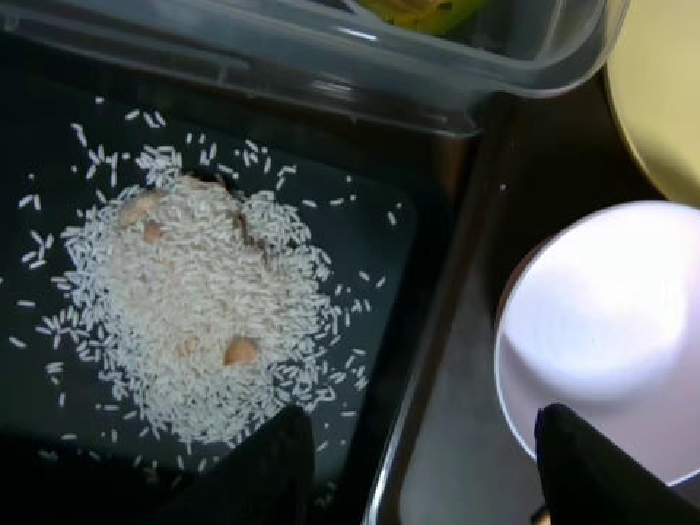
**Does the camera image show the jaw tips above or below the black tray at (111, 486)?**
In the camera image, the jaw tips are above the black tray at (111, 486).

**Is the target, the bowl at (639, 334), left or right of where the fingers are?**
From what I can see, right.

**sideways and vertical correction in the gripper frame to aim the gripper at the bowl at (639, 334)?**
You'd move 10.9cm to the right and 6.2cm down.

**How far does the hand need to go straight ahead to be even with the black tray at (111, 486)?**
The black tray at (111, 486): 7.9cm.

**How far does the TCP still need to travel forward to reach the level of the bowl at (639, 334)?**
Looks like 12.4cm.

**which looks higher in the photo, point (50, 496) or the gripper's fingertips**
In the photo, the gripper's fingertips appear higher than point (50, 496).

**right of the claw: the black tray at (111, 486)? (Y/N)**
N

